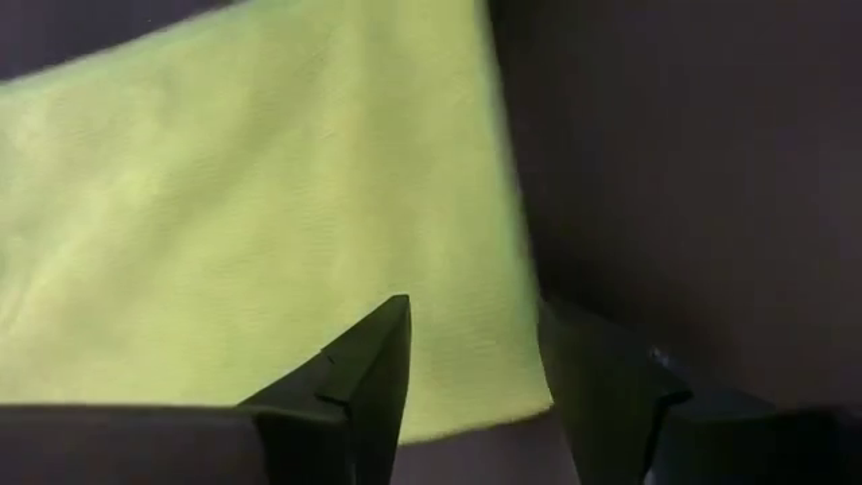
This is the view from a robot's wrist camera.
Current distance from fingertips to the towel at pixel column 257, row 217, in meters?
The towel at pixel column 257, row 217 sits 0.087 m from the gripper's fingertips.

